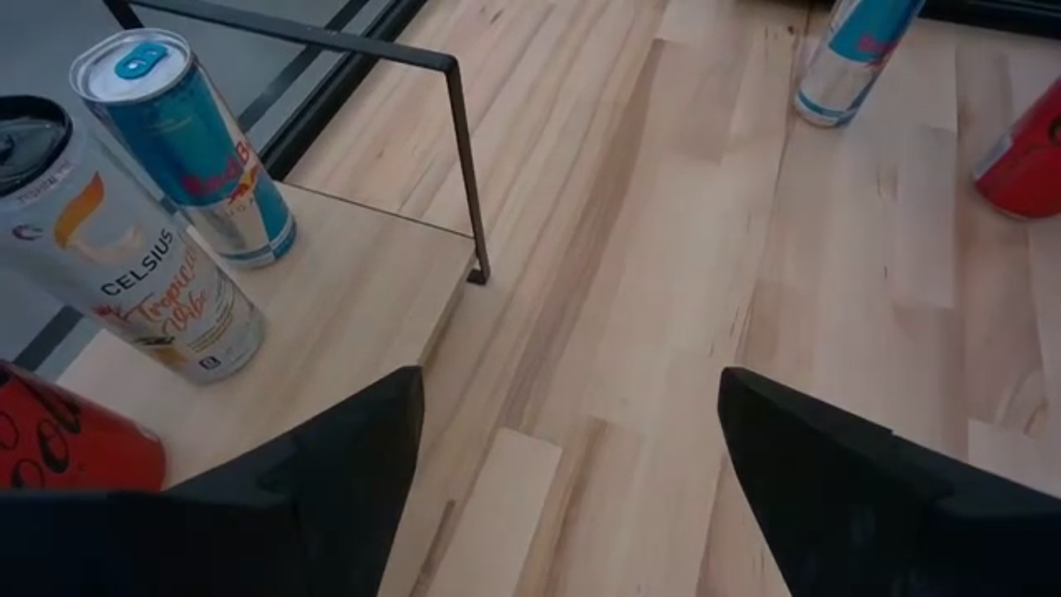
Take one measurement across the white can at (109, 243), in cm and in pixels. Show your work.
True span ≈ 5.5 cm
Endpoints: (58, 297), (153, 199)
Span in the image = √((153 − 58)² + (297 − 199)²) = 136 px
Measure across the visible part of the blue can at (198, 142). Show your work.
True span ≈ 4.8 cm
Endpoints: (153, 177), (231, 118)
Span in the image = √((231 − 153)² + (177 − 118)²) = 98 px
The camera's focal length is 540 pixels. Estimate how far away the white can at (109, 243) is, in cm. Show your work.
Depth = focal length × true span ÷ span in the image = 540 × 5.5 ÷ 136 = 21.8 cm
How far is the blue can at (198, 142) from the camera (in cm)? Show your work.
Depth = focal length × true span ÷ span in the image = 540 × 4.8 ÷ 98 = 26.4 cm
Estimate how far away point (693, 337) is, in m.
0.368
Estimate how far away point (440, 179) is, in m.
0.446
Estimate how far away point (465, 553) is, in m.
0.302
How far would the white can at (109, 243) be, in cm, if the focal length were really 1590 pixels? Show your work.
Depth = focal length × true span ÷ span in the image = 1590 × 5.5 ÷ 136 = 64.3 cm
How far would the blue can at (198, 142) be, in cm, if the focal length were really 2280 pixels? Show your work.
Depth = focal length × true span ÷ span in the image = 2280 × 4.8 ÷ 98 = 111.7 cm
